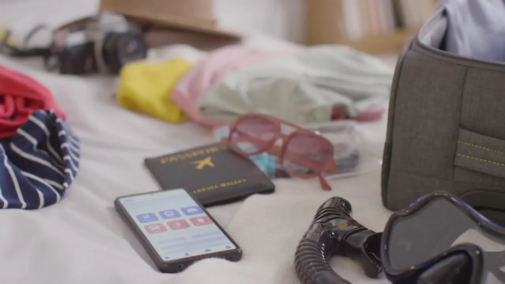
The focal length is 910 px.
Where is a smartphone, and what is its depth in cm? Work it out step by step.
Location: (176, 228)
Edges: (115, 200), (239, 259)
Apparent span = √((239 - 115)² + (259 - 200)²) = 137 px
True span ≈ 15.7 cm
Distance from the camera = focal length × true span / apparent span = 910 × 15.7 / 137 = 104.3 cm
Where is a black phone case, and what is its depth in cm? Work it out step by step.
Location: (174, 262)
Edges: (114, 206), (237, 260)
Apparent span = √((237 - 114)² + (260 - 206)²) = 134 px
True span ≈ 14.8 cm
Distance from the camera = focal length × true span / apparent span = 910 × 14.8 / 134 = 100.5 cm
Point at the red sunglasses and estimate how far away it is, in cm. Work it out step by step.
Location: (283, 145)
Edges: (230, 125), (337, 167)
Apparent span = √((337 - 230)² + (167 - 125)²) = 115 px
True span ≈ 15.1 cm
Distance from the camera = focal length × true span / apparent span = 910 × 15.1 / 115 = 119.5 cm
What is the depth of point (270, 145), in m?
1.220
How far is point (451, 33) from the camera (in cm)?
115.3
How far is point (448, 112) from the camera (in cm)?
103.9
